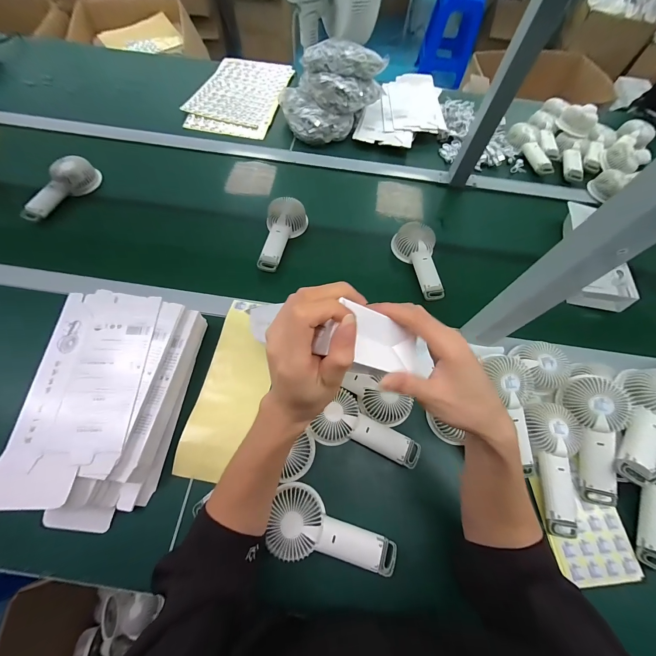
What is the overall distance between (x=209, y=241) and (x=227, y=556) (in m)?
0.516

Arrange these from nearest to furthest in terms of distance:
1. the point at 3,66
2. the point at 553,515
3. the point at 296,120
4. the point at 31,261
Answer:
the point at 553,515 < the point at 31,261 < the point at 296,120 < the point at 3,66

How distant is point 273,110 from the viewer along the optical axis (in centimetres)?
78.2

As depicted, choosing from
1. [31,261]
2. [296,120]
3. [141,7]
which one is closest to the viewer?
[31,261]

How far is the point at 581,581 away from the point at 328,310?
51.7cm

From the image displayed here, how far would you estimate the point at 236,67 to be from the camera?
837mm

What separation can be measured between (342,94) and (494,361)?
686 millimetres

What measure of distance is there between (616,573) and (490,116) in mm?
773

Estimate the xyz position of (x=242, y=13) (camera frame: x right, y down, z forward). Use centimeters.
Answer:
(-52.2, -191.4, 172.2)

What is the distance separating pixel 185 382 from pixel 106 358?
0.111m

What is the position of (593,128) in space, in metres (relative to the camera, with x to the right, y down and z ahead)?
(0.692, -0.518, 0.736)

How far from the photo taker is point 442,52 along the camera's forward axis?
194.8 cm

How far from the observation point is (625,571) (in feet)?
1.256

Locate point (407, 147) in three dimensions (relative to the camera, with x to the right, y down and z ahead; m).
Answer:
(0.198, -0.452, 0.708)

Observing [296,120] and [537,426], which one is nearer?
[537,426]

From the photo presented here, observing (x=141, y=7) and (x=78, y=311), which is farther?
(x=141, y=7)

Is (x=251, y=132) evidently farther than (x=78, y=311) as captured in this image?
Yes

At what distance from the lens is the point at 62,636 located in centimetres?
65.8

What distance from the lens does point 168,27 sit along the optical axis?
1223mm

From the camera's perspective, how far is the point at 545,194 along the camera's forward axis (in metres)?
0.659

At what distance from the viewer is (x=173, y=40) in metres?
1.250

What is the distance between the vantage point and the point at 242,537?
12.48 inches

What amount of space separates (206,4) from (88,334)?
236.2cm
